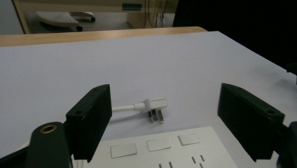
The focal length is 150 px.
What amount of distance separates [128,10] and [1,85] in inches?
59.38

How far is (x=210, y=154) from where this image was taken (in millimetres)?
194

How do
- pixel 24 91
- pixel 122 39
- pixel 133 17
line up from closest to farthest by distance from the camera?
pixel 24 91 < pixel 122 39 < pixel 133 17

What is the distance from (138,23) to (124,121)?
1898 mm

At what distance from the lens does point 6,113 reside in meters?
0.209

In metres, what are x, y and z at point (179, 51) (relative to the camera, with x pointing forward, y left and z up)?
(0.451, -0.092, 0.097)

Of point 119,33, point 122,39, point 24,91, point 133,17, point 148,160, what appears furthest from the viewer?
point 133,17

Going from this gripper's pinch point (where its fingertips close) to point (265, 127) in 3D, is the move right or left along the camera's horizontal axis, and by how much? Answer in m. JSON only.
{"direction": "right", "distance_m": 0.042}

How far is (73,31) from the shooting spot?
173.0cm

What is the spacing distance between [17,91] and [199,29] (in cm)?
69.2

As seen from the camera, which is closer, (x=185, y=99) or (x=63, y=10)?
(x=185, y=99)

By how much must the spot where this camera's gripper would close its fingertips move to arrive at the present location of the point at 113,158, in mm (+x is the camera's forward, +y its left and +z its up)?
(54, 48, -75)

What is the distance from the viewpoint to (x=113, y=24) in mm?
2085

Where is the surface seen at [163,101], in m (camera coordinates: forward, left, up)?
(0.237, -0.023, -0.028)

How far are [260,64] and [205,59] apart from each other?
0.212 m

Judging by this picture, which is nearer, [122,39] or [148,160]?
[148,160]

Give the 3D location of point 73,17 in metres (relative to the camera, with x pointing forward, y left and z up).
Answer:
(1.915, 0.948, 0.851)

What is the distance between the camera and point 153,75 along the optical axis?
0.339 meters

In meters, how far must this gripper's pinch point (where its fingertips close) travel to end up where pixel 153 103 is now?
0.117

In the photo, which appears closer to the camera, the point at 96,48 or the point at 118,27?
the point at 96,48

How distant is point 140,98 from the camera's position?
280 mm

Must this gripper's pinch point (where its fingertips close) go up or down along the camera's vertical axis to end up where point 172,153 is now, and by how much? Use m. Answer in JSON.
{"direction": "down", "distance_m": 0.078}

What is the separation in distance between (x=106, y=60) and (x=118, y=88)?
0.094m

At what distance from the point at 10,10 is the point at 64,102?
1.322m

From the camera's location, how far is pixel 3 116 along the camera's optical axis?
205 mm

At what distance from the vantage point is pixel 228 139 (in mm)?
249

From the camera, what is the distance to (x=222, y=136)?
0.823 ft
